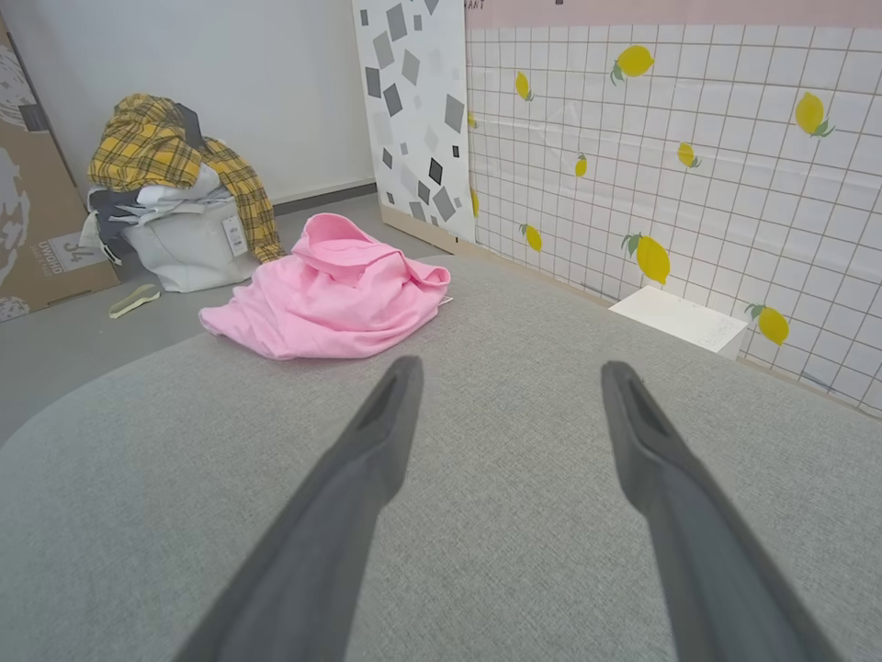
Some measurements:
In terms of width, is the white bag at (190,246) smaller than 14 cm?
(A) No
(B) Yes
A

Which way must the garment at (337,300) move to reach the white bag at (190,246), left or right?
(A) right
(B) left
B

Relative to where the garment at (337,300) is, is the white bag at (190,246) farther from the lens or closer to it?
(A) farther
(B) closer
A

